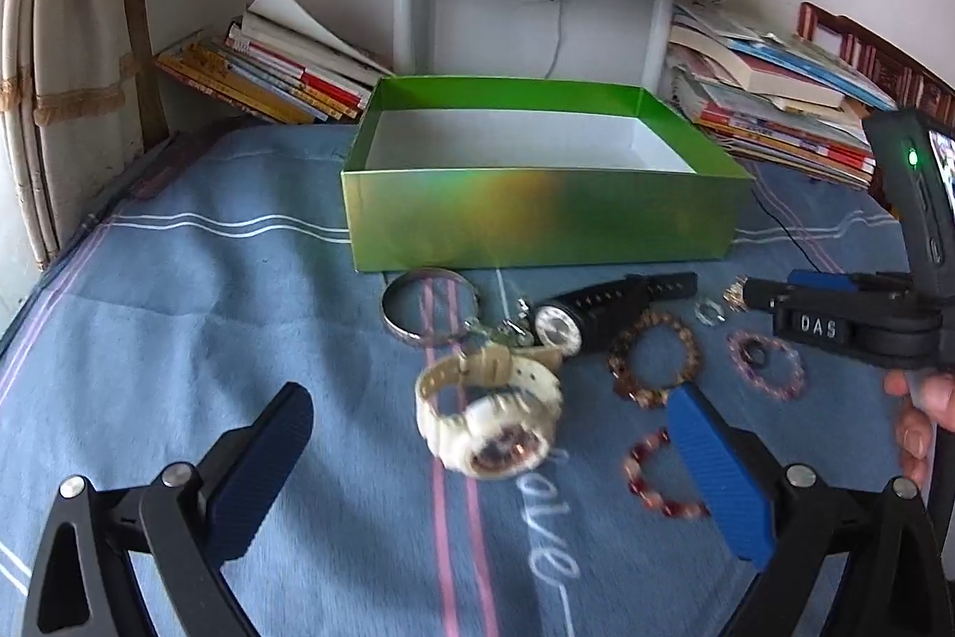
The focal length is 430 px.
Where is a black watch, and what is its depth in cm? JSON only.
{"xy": [578, 321], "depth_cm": 21.0}
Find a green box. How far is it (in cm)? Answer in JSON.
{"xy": [583, 172], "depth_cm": 24.0}
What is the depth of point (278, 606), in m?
0.112
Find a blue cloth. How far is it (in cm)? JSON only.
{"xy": [415, 594], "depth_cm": 12.6}
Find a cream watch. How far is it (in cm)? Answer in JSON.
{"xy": [505, 435], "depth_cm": 15.8}
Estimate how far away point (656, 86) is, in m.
0.544
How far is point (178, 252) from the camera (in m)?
0.272
